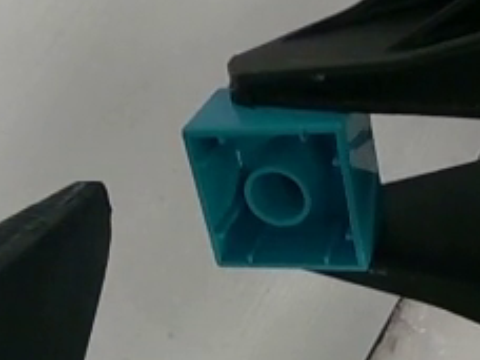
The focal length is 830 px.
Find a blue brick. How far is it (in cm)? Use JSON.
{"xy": [287, 180], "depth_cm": 16.3}
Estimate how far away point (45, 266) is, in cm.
11.8
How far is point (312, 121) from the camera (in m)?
0.149
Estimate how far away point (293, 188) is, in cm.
16.2
